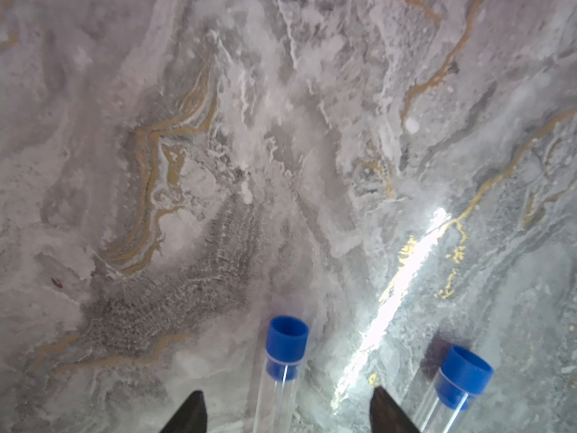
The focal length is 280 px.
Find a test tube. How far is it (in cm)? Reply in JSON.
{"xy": [288, 333], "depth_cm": 10.7}
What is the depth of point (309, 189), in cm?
10.5
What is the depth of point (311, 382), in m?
0.122
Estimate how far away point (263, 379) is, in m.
0.122
